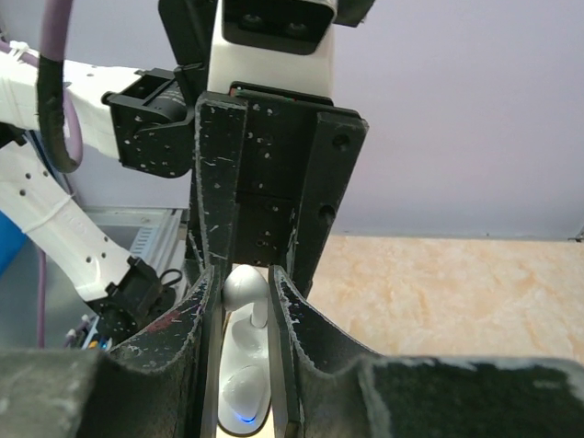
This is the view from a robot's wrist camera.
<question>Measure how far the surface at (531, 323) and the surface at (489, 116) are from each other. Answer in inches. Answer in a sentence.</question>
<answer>It comes to 12.6in.</answer>
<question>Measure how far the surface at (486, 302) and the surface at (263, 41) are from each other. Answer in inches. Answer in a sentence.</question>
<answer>It comes to 23.3in.</answer>
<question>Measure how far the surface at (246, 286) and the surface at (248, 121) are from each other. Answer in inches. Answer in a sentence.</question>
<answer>It comes to 3.0in.</answer>
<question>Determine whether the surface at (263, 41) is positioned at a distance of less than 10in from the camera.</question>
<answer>Yes</answer>
